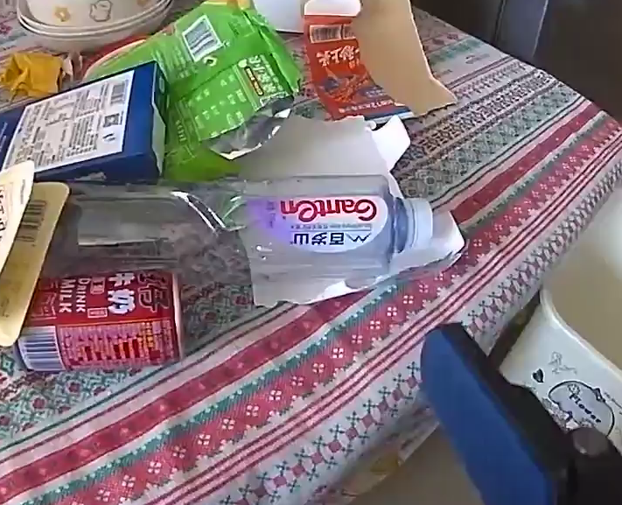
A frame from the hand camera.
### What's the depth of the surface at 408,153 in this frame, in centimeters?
roughly 42.3 cm

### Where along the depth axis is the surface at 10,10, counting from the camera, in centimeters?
roughly 53.7 cm

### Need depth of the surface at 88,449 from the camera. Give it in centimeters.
roughly 24.5 cm

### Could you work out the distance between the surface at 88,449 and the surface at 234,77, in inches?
roughly 9.7 in

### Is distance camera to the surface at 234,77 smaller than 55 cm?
yes

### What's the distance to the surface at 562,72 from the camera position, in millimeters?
roughly 742 mm

